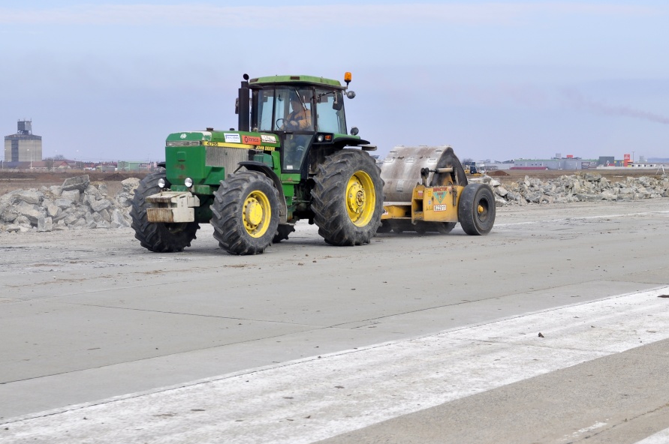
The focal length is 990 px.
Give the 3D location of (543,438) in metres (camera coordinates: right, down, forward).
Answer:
(1.17, 1.21, 5.52)

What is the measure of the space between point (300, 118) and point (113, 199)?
1251 cm

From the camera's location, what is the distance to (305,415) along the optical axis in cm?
601

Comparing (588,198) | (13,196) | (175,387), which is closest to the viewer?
(175,387)

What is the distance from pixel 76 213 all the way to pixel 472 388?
20059mm

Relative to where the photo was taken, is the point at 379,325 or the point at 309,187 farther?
the point at 309,187

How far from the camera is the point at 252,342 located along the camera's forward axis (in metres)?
8.50

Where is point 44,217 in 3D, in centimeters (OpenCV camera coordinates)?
(-711, -12, 2418)

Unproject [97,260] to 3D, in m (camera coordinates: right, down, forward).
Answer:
(-3.66, 0.60, 15.21)

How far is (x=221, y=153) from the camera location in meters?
16.6

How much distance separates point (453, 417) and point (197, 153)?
11.0m

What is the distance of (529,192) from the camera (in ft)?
135

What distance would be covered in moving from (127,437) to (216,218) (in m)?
10.0

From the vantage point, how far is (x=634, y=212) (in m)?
30.8

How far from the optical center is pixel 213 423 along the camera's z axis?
229 inches

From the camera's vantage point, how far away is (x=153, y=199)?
51.9ft

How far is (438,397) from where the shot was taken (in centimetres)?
644

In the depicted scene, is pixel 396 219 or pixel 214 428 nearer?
pixel 214 428

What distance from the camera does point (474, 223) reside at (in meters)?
20.3

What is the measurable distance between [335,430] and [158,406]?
123cm

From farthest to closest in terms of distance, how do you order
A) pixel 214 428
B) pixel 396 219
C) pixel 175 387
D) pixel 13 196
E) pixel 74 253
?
pixel 13 196 > pixel 396 219 > pixel 74 253 > pixel 175 387 > pixel 214 428

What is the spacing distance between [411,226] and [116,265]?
8323 millimetres

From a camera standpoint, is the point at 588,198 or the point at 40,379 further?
the point at 588,198
